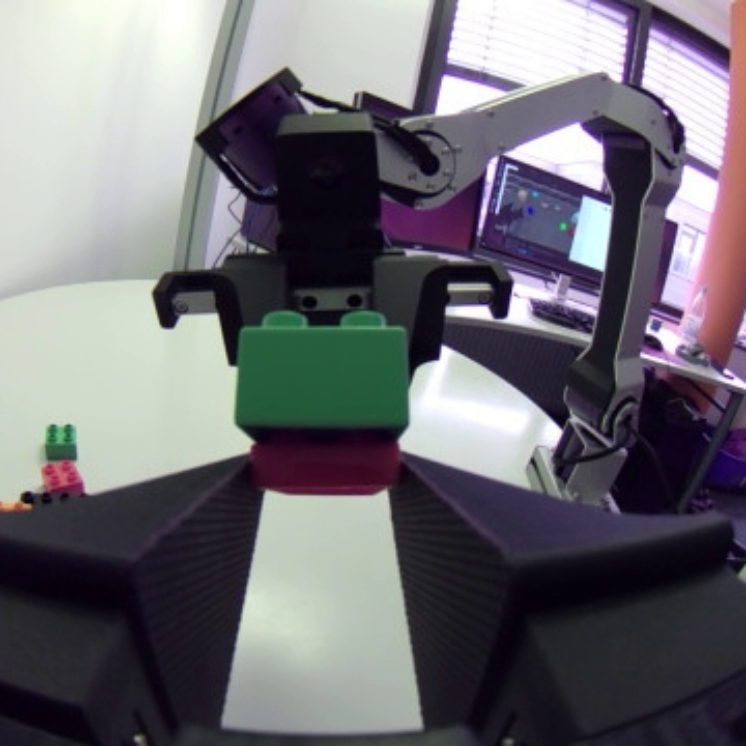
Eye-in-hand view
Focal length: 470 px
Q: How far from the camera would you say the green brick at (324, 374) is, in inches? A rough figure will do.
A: 3 inches.
